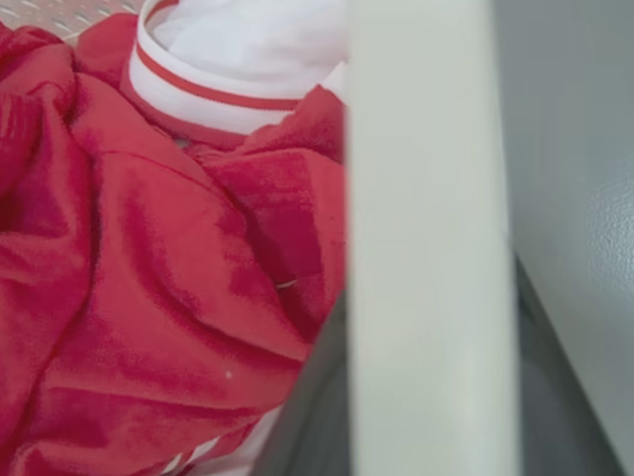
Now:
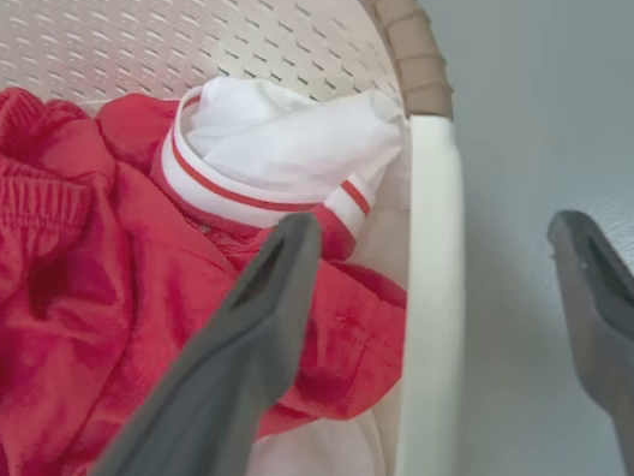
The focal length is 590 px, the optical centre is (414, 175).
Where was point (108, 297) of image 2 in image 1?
[57, 229]
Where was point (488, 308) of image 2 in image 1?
[563, 227]
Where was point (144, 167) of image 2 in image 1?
[115, 81]
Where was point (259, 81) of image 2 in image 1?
out of view
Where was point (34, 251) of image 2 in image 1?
out of view
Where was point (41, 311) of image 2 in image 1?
out of view
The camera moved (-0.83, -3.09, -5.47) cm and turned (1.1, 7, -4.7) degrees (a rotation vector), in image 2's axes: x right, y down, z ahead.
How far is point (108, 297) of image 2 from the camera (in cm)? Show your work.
In image 1: (57, 229)
Lens distortion: small
Corrected for the turn = (57, 229) rotated by (-1.1, -7, 4.7) degrees = (-55, 210)
Shift in x = -55 - 108 = -163 px
Pixels from centre = -55 - 414 = -469 px
Depth = (focal length · move right - pixels from centre · move ahead) / shift = (590 · (-0.83) - (-469) · (-5.47)) / (-163) = (-489.7 - 2565.43) / (-163) = -3055.13 / (-163) = 18.7 cm
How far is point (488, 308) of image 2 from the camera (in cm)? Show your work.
In image 1: (563, 227)
Lens distortion: small
Corrected for the turn = (563, 227) rotated by (-1.1, -7, 4.7) degrees = (483, 246)
Shift in y = 246 - 308 = -62 px
Pixels from centre = 246 - 175 = 71 px
Depth = (focal length · move down - pixels from centre · move ahead) / shift = (590 · (-3.09) - 71 · (-5.47)) / (-62) = (-1823.1 - (-388.37)) / (-62) = -1434.73 / (-62) = 23.1 cm
